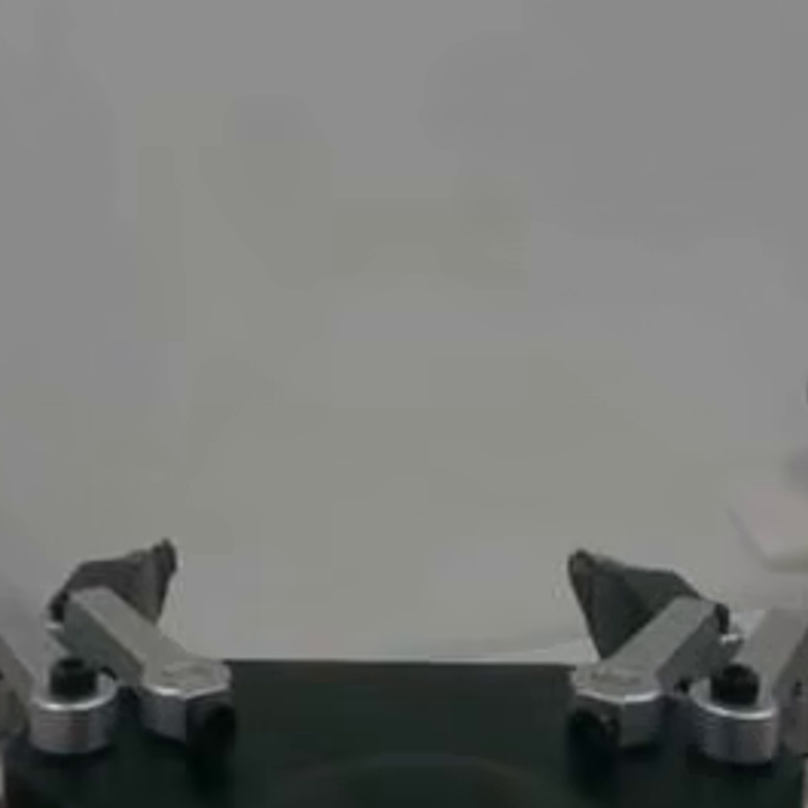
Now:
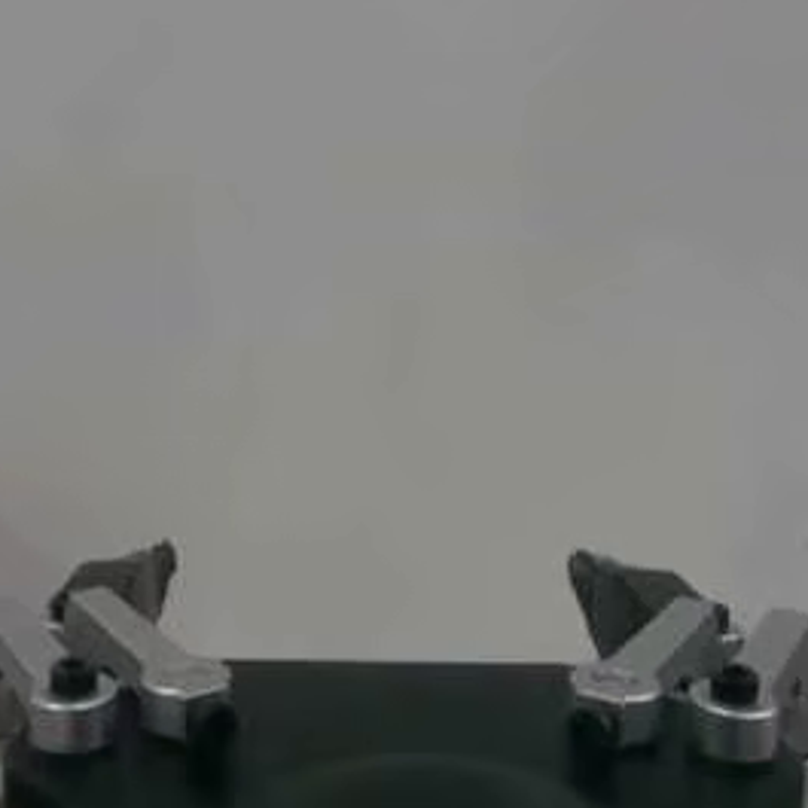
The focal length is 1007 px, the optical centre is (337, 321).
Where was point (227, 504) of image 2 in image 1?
[166, 496]
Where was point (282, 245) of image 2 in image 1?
[209, 234]
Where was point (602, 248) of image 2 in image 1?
[526, 224]
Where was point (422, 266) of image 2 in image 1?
[350, 249]
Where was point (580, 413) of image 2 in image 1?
[512, 388]
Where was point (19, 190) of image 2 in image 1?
out of view
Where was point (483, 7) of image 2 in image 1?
out of view
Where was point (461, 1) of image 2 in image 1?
out of view
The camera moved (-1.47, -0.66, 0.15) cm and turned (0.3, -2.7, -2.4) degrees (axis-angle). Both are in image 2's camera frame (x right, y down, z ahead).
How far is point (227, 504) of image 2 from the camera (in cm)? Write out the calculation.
Match in image 1: (166, 496)
Lens distortion: small
With the camera's turn undone = (166, 496) rotated by (-0.3, 2.7, 2.4) degrees = (207, 494)
Parallax in x = 207 - 227 = -20 px
Pixels from centre = 207 - 337 = -130 px
Depth = (focal length * move right - pixels from centre * move ahead) / parallax = (1007 * (-1.47) - (-130) * 0.15) / (-20) = (-1480.29 - (-19.5)) / (-20) = -1460.79 / (-20) = 73.0 cm
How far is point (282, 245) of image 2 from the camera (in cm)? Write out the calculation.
Match in image 1: (209, 234)
Lens distortion: small
With the camera's turn undone = (209, 234) rotated by (-0.3, 2.7, 2.4) degrees = (261, 235)
Parallax in x = 261 - 282 = -21 px
Pixels from centre = 261 - 337 = -76 px
Depth = (focal length * move right - pixels from centre * move ahead) / parallax = (1007 * (-1.47) - (-76) * 0.15) / (-21) = (-1480.29 - (-11.4)) / (-21) = -1468.89 / (-21) = 69.9 cm
